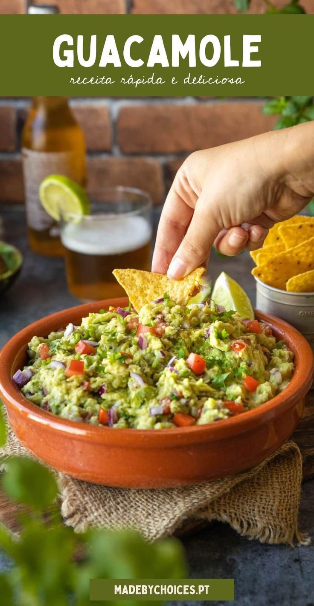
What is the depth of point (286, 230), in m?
0.64
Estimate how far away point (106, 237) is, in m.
0.79
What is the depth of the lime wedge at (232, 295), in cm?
61.1
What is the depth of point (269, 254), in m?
0.62
